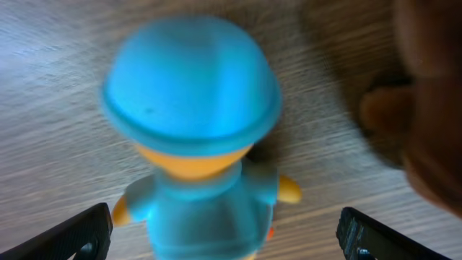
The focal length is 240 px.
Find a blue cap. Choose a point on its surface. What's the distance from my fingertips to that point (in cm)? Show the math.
Where the fingertips would meet: pixel (228, 215), depth: about 9.5 cm
Blue cap: pixel (191, 94), depth: about 5.5 cm
Ahead = object depth - fingertip depth = 5.5 - 9.5 = -4.0 cm
Right of the fingertips: about -0.9 cm
Down from the fingertips: about -4.3 cm
Straight-line distance = sqrt(ahead^2 + right^2 + down^2) = sqrt((-4.0)^2 + (-0.9)^2 + (-4.3)^2) = 5.9 cm
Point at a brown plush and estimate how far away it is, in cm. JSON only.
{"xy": [413, 113], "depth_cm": 9.0}
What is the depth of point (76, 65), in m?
0.099
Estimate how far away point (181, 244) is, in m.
0.080
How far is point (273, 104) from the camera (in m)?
0.068
